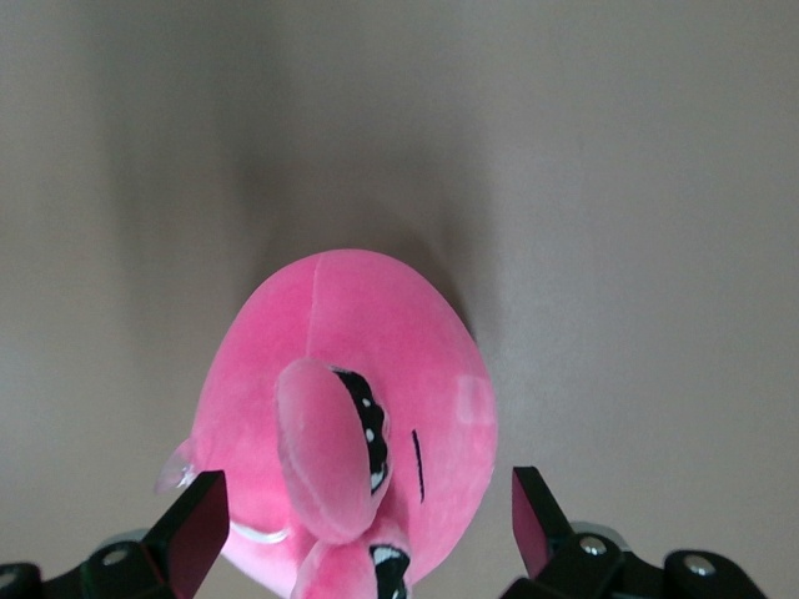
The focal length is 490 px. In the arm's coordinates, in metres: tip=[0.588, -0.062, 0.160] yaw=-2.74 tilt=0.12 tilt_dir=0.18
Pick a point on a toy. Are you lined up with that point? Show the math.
Toy: pixel (343, 412)
Where the gripper would land: (370, 477)
Offset right in the image ≈ -0.009 m
Offset up in the image ≈ 0.022 m
Image right, in the arm's axes = (cos(yaw), sin(yaw)) = (cos(-2.74), sin(-2.74)) = (-0.920, -0.391)
Image up, in the arm's axes = (-sin(yaw), cos(yaw)) = (0.391, -0.920)
Move = offset right × image right + offset up × image up = -0.009 × (-0.920, -0.391) + 0.022 × (0.391, -0.920) = (0.017, -0.017) m
Target = tip + move = (0.588, -0.062) + (0.017, -0.017) = (0.605, -0.079) m
Length of the move = √(0.017² + (-0.017)²) = 0.024 m
Lined up (within 0.02 m)? 0.024 ≥ 0.02, so no
